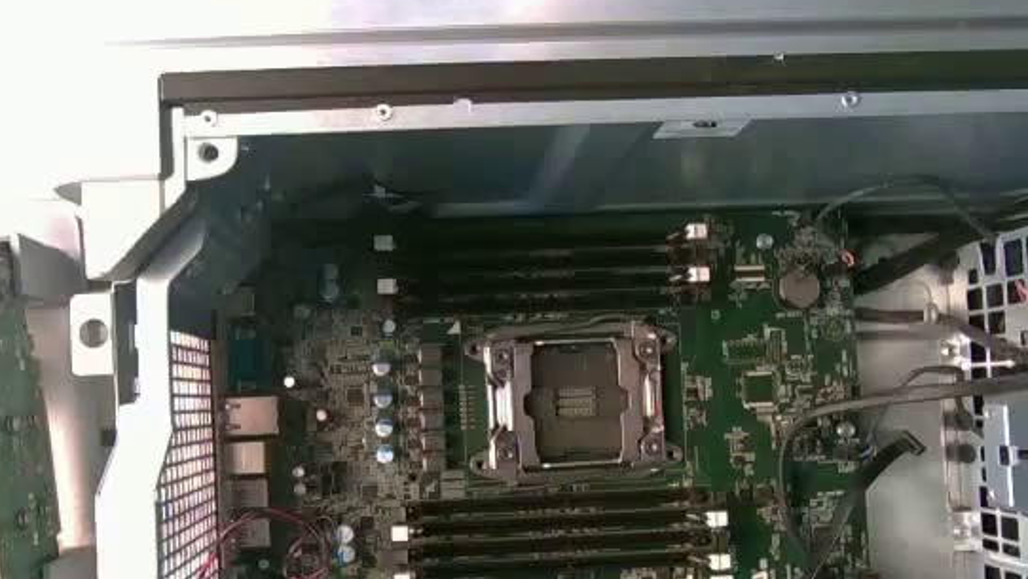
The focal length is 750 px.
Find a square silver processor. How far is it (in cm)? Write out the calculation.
Position in the image: (573, 390)
Endpoints: (490, 406), (660, 394)
Size in pixels = sqrt((660 - 490)^2 + (406 - 394)^2) = 170 px
True size ≈ 8.2 cm
Distance = focal length * true size / size in pixels = 750 * 8.2 / 170 = 36.2 cm
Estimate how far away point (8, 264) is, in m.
0.330
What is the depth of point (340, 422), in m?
0.359
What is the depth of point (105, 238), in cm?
21.3
